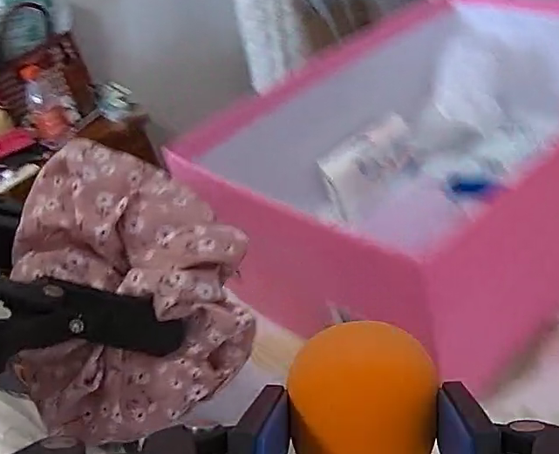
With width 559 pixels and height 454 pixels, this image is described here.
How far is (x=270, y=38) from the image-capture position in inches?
45.07

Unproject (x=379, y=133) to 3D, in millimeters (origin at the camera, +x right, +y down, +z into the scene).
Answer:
(74, -70, 481)

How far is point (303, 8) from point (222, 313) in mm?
1056

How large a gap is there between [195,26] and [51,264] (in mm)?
1539

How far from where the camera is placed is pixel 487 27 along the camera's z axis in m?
0.49

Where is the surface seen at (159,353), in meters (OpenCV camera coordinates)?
(-0.042, 0.043, 0.217)

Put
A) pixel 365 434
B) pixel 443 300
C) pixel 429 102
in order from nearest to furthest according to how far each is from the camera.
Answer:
1. pixel 365 434
2. pixel 443 300
3. pixel 429 102

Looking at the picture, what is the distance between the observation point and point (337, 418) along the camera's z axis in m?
0.12

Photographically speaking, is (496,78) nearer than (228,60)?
Yes

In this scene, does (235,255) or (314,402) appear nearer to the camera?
(314,402)

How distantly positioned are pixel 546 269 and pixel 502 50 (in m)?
0.24

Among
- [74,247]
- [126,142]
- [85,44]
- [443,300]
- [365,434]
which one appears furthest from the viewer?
[85,44]

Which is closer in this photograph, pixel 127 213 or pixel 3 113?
pixel 127 213

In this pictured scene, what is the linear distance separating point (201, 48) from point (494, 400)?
1524mm

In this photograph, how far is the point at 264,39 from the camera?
114.7 cm

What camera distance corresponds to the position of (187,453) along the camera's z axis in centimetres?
9.0

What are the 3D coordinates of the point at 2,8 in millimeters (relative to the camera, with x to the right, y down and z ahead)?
(-618, -478, 1284)

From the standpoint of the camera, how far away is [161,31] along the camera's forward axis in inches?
63.46

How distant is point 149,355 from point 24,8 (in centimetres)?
132.6

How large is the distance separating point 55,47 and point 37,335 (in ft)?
4.41

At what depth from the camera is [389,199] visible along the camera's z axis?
0.48 meters

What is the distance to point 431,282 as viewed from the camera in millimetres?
251

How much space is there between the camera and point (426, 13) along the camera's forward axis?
49.7cm
